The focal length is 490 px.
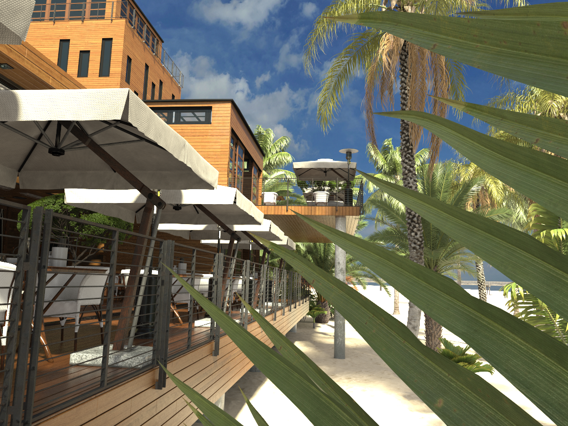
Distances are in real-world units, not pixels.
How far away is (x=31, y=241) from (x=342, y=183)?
21.3 m

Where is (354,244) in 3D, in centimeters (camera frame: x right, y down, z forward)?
(3, 2, 23)

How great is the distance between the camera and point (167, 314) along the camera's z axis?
3.94 m

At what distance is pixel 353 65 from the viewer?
16.2 metres

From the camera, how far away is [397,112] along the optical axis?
24 cm

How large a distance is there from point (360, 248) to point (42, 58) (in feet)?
21.7

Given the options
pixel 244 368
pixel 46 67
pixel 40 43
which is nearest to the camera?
pixel 46 67

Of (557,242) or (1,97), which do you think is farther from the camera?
(557,242)

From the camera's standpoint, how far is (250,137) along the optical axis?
71.0 feet

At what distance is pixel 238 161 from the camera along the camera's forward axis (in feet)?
64.4

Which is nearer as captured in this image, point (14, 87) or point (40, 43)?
point (14, 87)

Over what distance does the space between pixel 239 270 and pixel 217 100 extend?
6913mm

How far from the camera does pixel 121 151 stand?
5202mm

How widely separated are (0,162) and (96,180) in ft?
3.30

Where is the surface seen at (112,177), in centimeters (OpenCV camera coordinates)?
(-195, -30, 560)

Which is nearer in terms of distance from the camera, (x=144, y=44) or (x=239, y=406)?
(x=239, y=406)

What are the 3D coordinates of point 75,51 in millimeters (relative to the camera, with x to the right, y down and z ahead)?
(-11805, -8609, 27800)

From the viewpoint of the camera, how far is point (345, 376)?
13.1m

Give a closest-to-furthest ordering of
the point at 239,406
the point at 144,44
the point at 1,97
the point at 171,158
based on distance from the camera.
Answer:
the point at 1,97 → the point at 171,158 → the point at 239,406 → the point at 144,44

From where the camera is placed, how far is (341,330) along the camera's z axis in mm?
16702

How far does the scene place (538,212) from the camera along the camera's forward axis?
22.6 ft

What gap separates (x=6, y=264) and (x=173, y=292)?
5.08 metres

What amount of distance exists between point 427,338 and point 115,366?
12.3 meters
